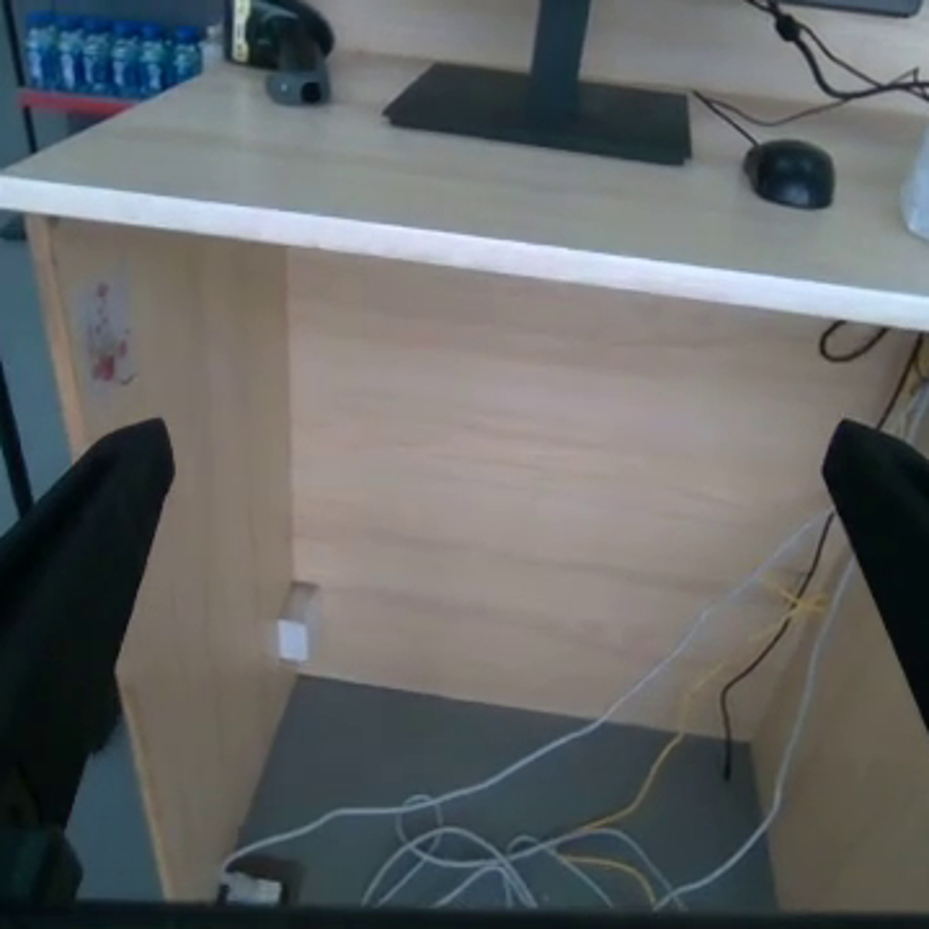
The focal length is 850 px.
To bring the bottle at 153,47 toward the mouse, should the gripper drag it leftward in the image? no
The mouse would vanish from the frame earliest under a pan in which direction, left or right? left
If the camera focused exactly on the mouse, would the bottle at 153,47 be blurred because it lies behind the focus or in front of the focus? behind the focus
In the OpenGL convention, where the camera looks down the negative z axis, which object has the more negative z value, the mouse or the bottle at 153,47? the bottle
